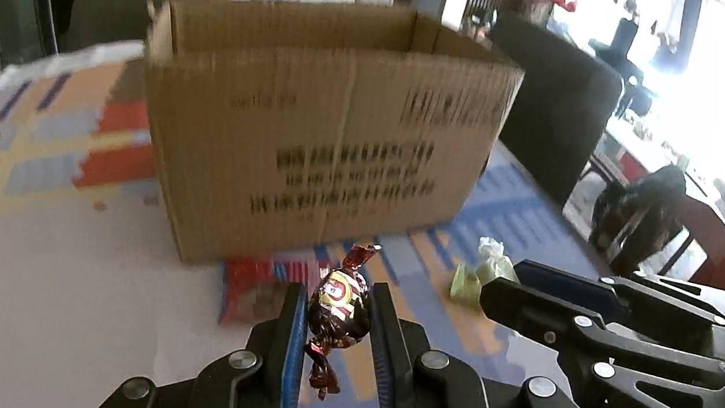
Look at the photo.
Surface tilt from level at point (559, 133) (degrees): 74 degrees
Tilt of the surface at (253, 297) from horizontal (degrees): 10 degrees
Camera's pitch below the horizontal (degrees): 43 degrees
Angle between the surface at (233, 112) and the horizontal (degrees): 89 degrees
